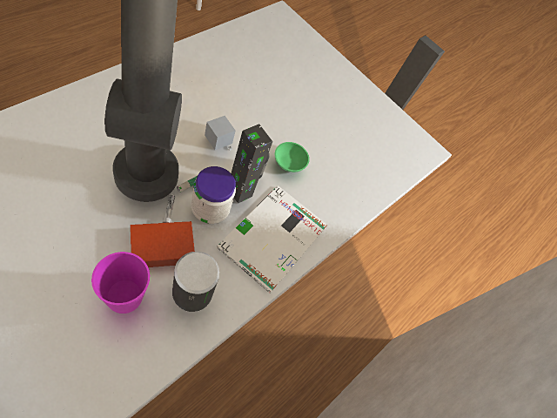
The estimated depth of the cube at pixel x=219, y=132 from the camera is 94.5 cm.
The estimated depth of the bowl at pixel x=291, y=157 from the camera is 101.4 cm.
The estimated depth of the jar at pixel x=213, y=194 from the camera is 80.6 cm.
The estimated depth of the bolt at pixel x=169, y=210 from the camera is 86.1 cm.
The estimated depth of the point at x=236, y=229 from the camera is 88.3 cm.
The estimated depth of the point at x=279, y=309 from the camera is 176.0 cm.
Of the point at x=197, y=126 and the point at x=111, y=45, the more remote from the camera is the point at x=111, y=45.
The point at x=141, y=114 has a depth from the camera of 69.6 cm.
